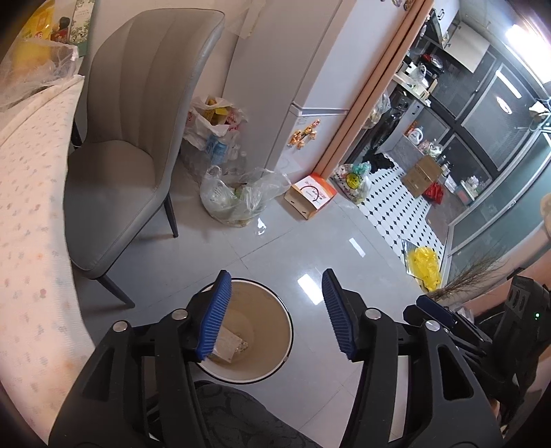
(1) How far does the camera sit from the point at x=336, y=136, in mm? No need to be exact. Spell it out.
Solution: One thousand one hundred thirty-five millimetres.
(2) Is the point at x=382, y=134 nearer the camera than the point at x=446, y=138, or is it the reverse?
Solution: The point at x=382, y=134.
(3) Does the camera see the point at x=373, y=228 at a greater distance than the point at x=354, y=91?
Solution: Yes.
(4) How far is the point at x=336, y=136 away from the point at x=146, y=182, in mm? No need to be exact. Spell it out.
Solution: One thousand twenty-eight millimetres.
(5) Give me the direct distance from the point at x=354, y=91 to the point at x=373, y=228. Report lengths in mm. No need to be exact. Spell it out.
Solution: Nine hundred fifty-six millimetres.
